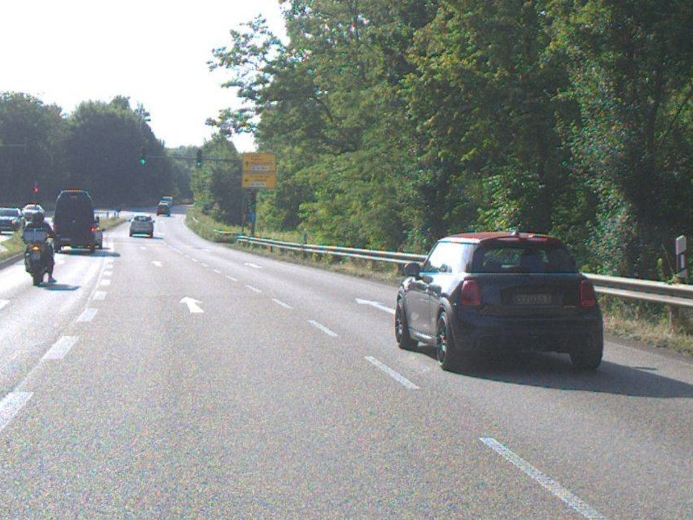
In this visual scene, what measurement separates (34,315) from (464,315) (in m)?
10.7

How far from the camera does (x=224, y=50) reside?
6900 centimetres

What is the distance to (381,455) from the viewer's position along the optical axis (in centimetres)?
902

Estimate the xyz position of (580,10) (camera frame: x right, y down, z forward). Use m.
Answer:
(4.46, -4.55, 25.63)

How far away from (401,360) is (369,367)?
0.98m

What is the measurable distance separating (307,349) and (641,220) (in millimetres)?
11886

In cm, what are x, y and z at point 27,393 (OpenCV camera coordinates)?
(-285, 115, 1173)

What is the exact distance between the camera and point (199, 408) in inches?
435

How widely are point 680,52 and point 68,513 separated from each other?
18.4 meters

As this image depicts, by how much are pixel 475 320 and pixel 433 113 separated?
21.8m

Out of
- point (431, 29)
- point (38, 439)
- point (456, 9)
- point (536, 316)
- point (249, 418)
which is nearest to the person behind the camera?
point (38, 439)

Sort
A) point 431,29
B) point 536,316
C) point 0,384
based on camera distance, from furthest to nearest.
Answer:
point 431,29, point 536,316, point 0,384

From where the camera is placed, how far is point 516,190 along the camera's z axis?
35.8 meters

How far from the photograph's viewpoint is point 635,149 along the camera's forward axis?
26.0 m

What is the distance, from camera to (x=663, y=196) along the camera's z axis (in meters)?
25.7

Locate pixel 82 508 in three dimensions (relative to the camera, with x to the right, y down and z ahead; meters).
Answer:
(-1.44, 1.29, 7.18)

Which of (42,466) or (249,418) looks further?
(249,418)

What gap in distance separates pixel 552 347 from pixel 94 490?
6644 mm

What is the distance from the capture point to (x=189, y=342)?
17282mm

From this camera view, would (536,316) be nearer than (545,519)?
No

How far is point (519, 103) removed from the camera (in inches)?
1298

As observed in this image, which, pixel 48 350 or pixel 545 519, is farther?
pixel 48 350

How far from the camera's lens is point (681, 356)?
16142 millimetres
